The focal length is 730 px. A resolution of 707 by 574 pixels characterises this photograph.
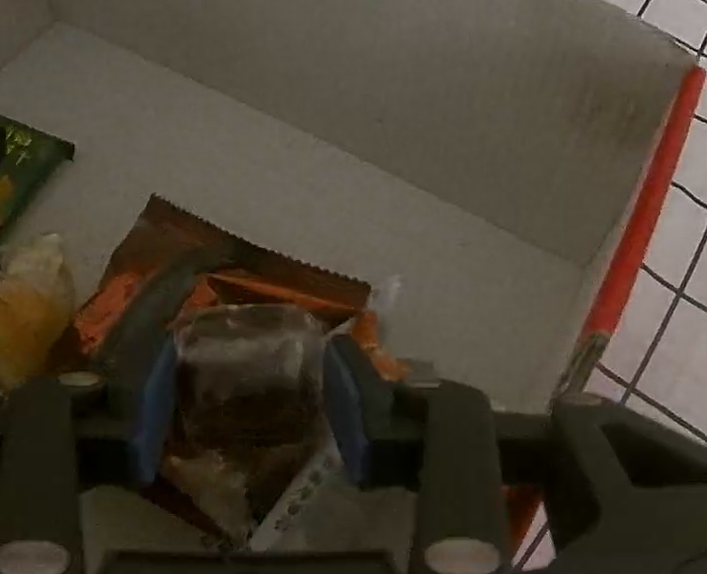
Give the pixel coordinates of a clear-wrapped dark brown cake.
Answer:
(246,365)

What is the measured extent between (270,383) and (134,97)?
201 millimetres

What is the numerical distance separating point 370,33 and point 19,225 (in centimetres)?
15.2

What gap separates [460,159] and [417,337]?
6.4 centimetres

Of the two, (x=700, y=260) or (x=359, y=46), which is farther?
(x=700, y=260)

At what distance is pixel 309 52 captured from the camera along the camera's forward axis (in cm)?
25.6

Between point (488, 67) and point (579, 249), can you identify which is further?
point (579, 249)

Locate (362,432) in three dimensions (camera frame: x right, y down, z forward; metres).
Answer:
(0.002, 0.020, 0.098)

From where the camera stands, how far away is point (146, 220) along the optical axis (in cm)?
24.1

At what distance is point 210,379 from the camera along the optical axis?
5.43 inches

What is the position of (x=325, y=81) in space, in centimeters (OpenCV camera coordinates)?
(-1.0, -7.5, 26.3)

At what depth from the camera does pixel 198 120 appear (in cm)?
29.1

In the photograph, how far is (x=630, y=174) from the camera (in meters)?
0.22

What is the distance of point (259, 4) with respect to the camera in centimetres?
25.1

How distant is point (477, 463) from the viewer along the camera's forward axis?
7.9cm

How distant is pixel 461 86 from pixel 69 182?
156mm

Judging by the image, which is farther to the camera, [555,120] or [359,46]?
[359,46]

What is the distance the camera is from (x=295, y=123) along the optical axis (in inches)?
11.38
